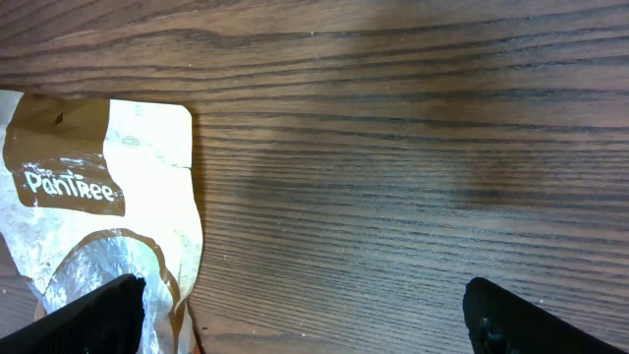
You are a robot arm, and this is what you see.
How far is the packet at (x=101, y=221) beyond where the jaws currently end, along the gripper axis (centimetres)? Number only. 7.7
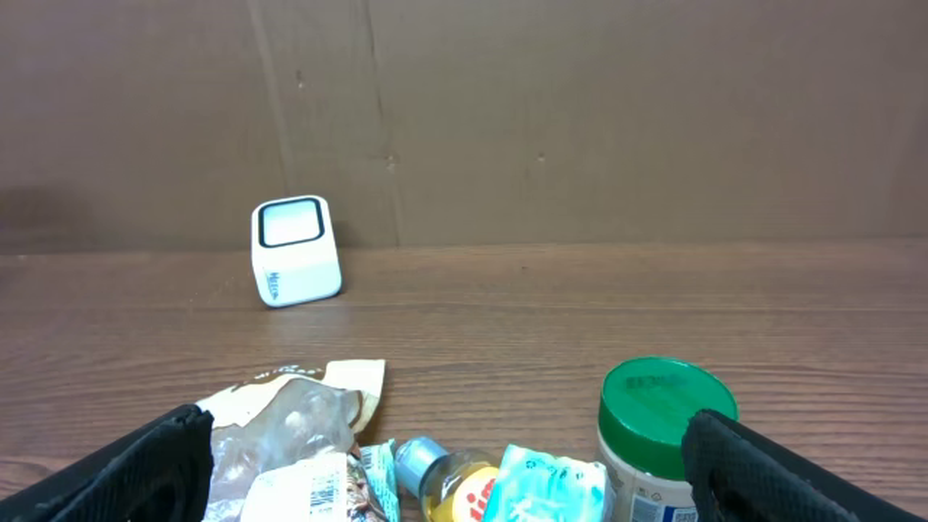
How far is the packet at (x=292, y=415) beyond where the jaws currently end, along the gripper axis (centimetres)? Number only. 15.5
